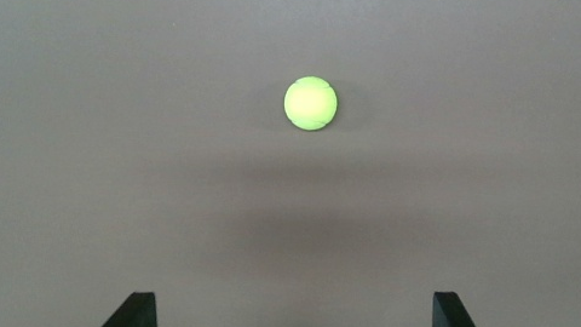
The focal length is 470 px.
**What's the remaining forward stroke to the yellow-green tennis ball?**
~410 millimetres

